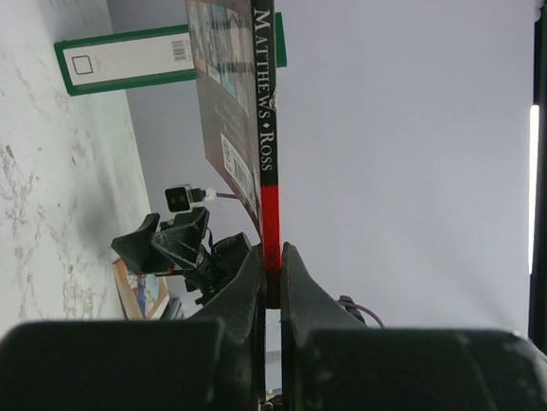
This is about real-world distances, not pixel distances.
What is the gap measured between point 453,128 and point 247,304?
922 mm

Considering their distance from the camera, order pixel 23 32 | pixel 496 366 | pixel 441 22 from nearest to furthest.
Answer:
1. pixel 496 366
2. pixel 23 32
3. pixel 441 22

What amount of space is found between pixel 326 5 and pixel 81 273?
0.708m

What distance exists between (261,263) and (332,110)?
78.6 cm

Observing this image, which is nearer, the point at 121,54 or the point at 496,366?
the point at 496,366

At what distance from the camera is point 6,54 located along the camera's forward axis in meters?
0.407

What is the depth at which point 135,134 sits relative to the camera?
828 millimetres

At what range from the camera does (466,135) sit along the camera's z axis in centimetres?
87.6

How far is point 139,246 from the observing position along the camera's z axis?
0.536 m

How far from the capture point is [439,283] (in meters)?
0.967

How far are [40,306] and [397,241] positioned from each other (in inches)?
30.65

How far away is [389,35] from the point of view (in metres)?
0.815

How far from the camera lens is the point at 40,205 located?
430mm

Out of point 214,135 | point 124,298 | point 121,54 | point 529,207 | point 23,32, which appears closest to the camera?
point 214,135

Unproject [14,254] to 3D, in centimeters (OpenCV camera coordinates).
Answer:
(-26.4, 5.0, 37.8)

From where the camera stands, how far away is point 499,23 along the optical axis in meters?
0.817

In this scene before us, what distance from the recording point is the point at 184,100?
2.694 ft

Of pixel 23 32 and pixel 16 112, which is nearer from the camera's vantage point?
pixel 16 112

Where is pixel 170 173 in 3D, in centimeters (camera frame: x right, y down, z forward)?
(-23.7, -7.3, 85.8)

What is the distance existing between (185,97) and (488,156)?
0.733m

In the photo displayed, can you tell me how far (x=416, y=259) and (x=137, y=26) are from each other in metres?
0.859

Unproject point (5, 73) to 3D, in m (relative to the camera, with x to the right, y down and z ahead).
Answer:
(-0.291, -0.143, 0.401)

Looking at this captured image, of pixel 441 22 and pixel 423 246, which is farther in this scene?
pixel 423 246
